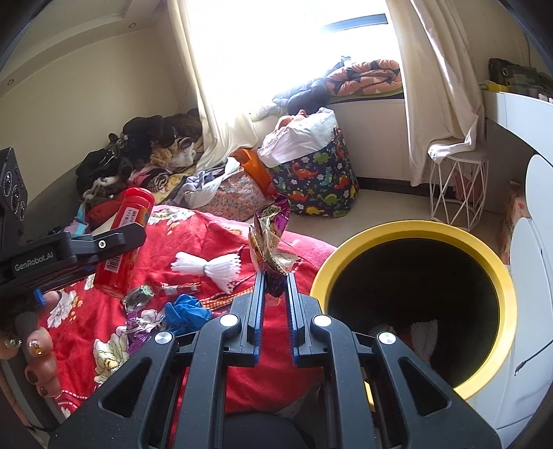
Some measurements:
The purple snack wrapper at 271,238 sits 13.2 centimeters from the camera.
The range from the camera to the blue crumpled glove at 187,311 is 23.9 centimeters.
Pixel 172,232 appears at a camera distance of 49.0 centimeters.
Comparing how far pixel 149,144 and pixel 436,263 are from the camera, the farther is pixel 149,144.
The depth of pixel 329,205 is 121.2 centimeters.
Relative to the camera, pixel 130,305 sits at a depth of 29.5 centimeters.
